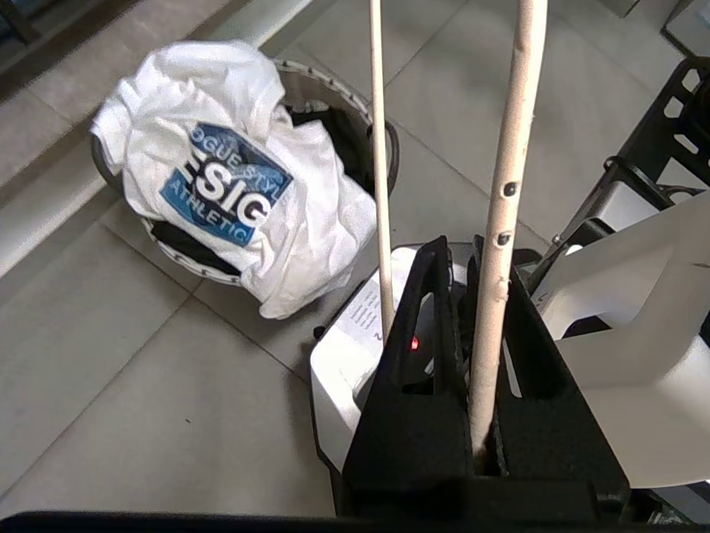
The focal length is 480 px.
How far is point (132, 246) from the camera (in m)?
0.962
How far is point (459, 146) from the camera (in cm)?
119.1
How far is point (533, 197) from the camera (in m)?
1.220
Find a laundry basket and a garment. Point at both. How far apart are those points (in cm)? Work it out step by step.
Laundry basket: pixel (312, 87), depth ≈ 79.2 cm
Garment: pixel (233, 175), depth ≈ 64.1 cm
Difference across the image ≈ 18.8 cm
Depth difference = 79.2 − 64.1 = 15.1 cm
Total distance = √(difference across the image² + depth difference²) = √(18.8² + 15.1²) = 24.1 cm
